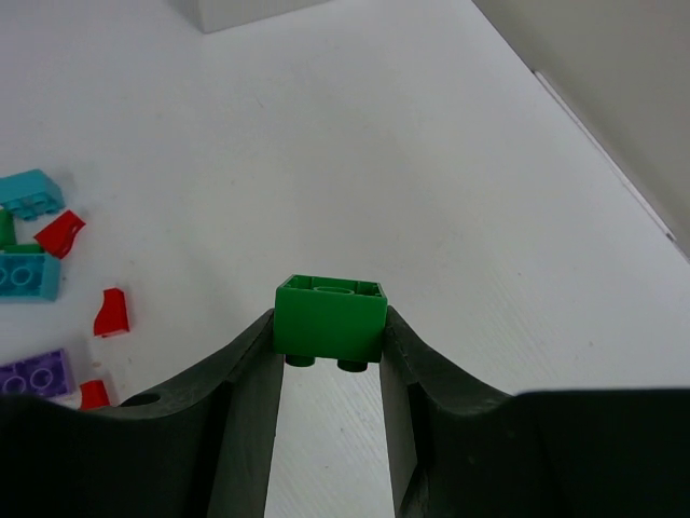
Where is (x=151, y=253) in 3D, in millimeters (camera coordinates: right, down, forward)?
(-153, -7, 332)

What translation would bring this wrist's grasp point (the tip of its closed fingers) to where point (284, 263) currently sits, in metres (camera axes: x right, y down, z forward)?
(-0.046, -0.018, 0.197)

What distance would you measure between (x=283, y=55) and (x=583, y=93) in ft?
1.05

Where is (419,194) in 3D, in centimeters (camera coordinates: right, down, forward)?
(6.5, -6.1, 38.4)

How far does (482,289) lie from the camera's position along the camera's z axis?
368 millimetres

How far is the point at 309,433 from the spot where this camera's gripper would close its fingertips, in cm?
19.8

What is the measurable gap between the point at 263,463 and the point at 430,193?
1.040 feet

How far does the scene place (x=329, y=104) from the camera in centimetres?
39.5

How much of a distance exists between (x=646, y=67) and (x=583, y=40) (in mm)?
67

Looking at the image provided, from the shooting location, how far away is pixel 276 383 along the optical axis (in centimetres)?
12.8

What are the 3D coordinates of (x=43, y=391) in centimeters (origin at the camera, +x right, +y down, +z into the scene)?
(-19.9, 8.5, 27.7)

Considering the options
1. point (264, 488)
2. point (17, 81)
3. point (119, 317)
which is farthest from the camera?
point (17, 81)

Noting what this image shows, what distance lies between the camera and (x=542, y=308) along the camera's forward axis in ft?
1.22

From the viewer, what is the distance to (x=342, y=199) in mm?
370

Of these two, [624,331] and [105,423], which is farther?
[624,331]

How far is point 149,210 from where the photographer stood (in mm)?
341

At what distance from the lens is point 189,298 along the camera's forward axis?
0.33 meters

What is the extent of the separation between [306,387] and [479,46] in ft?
1.27

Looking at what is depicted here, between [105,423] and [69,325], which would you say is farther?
[69,325]

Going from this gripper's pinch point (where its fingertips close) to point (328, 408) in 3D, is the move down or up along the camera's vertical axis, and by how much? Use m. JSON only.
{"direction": "down", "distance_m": 0.091}

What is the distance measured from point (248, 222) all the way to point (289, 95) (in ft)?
0.43

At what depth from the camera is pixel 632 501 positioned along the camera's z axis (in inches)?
1.15

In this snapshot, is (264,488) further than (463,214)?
No

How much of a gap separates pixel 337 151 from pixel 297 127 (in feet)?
0.14

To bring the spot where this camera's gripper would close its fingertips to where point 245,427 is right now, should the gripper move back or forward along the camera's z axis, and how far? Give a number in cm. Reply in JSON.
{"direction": "back", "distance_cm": 6.2}

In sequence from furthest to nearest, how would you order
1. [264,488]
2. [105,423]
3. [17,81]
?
[17,81]
[264,488]
[105,423]

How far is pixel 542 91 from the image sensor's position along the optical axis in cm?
44.5
